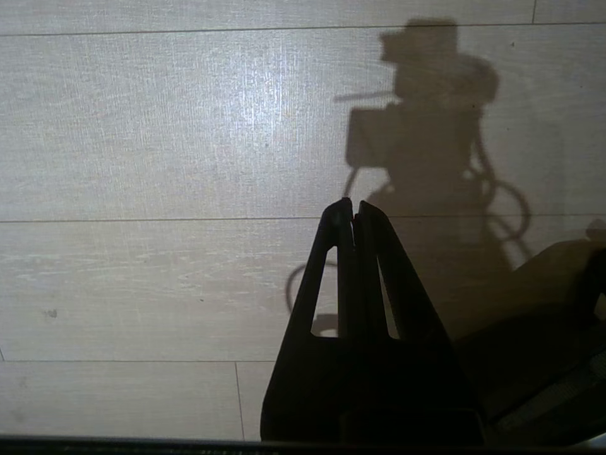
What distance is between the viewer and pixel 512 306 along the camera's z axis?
492 millimetres

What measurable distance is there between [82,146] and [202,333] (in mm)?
260

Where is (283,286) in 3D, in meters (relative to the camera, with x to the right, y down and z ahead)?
(-0.022, 0.071, 0.496)

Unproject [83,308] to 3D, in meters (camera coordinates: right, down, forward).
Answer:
(-0.277, 0.102, 0.525)

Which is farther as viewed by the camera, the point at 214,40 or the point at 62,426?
the point at 62,426

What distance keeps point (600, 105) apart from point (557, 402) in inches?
12.09

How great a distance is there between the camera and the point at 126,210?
18.73 inches

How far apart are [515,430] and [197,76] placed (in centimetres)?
42.4

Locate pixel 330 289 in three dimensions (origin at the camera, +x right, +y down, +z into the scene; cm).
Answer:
(3.4, 7.4, 48.9)

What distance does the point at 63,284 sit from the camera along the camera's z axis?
515 millimetres

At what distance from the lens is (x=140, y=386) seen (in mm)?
562

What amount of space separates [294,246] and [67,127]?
27.7cm

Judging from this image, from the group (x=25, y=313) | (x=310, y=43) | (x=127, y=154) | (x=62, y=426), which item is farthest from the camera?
(x=62, y=426)

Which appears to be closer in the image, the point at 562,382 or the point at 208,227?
the point at 562,382

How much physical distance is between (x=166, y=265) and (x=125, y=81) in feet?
0.681

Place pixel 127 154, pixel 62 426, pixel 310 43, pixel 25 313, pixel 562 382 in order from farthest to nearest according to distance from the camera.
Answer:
1. pixel 62 426
2. pixel 25 313
3. pixel 127 154
4. pixel 310 43
5. pixel 562 382

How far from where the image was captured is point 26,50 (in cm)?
42.4

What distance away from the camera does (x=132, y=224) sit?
48.1 cm

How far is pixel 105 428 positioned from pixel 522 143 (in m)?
0.662

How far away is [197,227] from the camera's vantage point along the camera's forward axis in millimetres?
478

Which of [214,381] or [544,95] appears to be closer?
[544,95]

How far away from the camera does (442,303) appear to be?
1.622 ft

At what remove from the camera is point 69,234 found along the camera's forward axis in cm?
49.1
